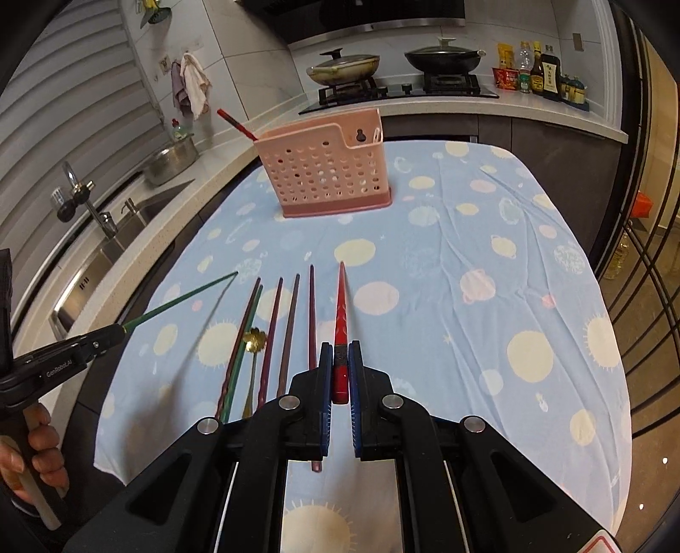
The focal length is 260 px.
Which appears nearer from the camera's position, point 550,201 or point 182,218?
point 550,201

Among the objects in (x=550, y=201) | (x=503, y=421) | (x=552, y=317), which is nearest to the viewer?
(x=503, y=421)

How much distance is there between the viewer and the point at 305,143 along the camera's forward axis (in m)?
0.317

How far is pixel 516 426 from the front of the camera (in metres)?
0.155

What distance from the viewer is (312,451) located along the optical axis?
0.201 feet

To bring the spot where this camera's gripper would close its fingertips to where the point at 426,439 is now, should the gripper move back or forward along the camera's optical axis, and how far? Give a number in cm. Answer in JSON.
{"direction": "back", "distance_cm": 7.3}

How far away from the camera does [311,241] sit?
36.7cm

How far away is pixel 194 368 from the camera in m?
0.268

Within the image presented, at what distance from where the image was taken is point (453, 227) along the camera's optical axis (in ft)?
1.048

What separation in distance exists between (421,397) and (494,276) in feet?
0.508

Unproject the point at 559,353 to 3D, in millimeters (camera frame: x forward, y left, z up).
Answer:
(180, -206, -63)

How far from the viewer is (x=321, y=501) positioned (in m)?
0.155

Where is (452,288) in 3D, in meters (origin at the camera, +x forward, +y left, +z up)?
(0.259, -0.116, -0.003)

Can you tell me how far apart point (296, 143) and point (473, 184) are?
28.7 cm

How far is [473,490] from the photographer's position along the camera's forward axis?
4.3cm

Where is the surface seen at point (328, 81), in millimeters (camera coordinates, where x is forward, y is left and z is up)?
(820, 53, 817)

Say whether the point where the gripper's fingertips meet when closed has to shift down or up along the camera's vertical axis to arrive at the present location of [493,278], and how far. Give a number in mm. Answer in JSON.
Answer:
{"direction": "up", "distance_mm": 44}

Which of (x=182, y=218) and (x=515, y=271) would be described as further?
(x=182, y=218)

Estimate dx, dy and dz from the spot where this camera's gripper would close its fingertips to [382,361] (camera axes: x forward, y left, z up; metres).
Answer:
(0.099, -0.035, -0.031)

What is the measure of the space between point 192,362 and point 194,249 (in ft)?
0.841

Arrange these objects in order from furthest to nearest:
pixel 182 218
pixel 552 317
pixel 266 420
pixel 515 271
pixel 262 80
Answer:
pixel 262 80, pixel 182 218, pixel 515 271, pixel 552 317, pixel 266 420

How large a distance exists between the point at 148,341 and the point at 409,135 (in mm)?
889

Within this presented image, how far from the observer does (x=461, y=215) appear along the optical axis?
33.2 cm

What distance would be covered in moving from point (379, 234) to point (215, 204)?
46.0 cm

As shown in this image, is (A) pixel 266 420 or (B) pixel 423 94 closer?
(A) pixel 266 420

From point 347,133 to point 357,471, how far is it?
1.369ft

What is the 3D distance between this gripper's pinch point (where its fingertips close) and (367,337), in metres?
0.122
